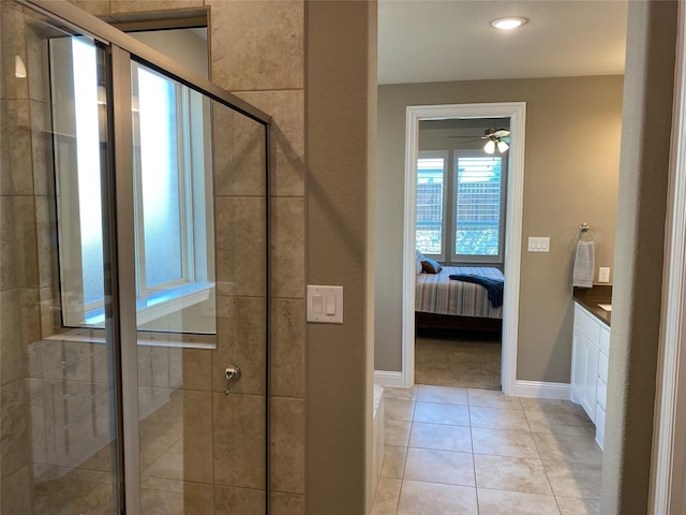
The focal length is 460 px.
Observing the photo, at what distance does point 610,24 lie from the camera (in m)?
2.60

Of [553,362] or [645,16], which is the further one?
[553,362]

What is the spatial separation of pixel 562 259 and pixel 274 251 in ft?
9.99

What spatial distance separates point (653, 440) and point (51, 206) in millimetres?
1930

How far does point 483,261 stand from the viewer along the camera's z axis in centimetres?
764

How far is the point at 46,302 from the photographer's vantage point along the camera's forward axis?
139cm

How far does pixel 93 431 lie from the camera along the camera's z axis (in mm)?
1237

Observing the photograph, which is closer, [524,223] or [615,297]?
[615,297]

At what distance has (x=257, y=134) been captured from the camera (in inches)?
57.1

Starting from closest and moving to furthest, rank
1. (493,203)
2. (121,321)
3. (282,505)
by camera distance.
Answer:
(121,321), (282,505), (493,203)

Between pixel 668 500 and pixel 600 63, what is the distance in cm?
303

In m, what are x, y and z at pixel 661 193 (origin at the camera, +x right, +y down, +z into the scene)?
(0.94, -0.19, 1.35)

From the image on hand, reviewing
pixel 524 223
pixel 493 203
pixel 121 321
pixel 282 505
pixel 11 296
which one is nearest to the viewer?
pixel 121 321

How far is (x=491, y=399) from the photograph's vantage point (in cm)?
385

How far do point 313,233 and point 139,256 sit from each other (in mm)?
537

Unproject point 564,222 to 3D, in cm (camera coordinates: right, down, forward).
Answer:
(181, -28, 374)

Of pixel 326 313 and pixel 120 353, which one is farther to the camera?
pixel 326 313

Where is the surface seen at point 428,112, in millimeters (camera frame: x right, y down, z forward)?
(725, -1235, 3889)

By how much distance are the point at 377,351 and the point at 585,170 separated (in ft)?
7.57

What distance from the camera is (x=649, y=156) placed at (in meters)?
1.36

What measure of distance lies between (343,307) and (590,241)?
3005mm

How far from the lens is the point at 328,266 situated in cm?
147

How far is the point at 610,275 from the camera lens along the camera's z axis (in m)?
3.71
